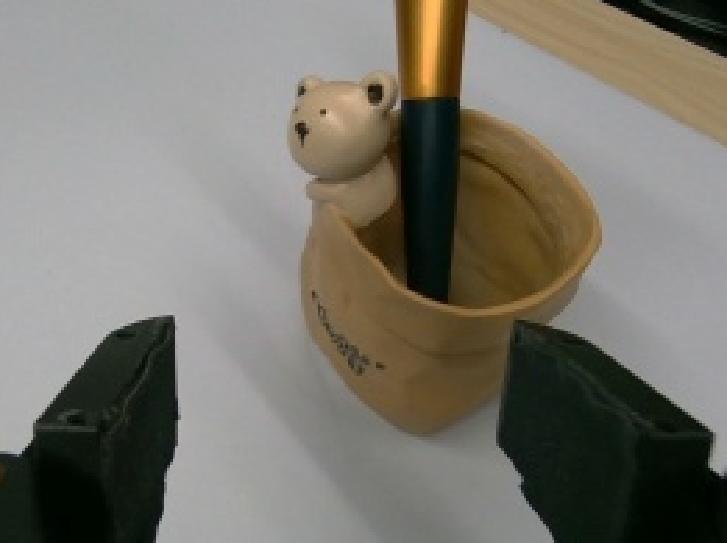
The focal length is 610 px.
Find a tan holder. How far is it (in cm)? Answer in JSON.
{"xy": [413, 349], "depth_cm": 16.6}
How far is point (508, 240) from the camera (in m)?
0.198
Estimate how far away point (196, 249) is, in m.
0.259
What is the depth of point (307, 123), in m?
0.152
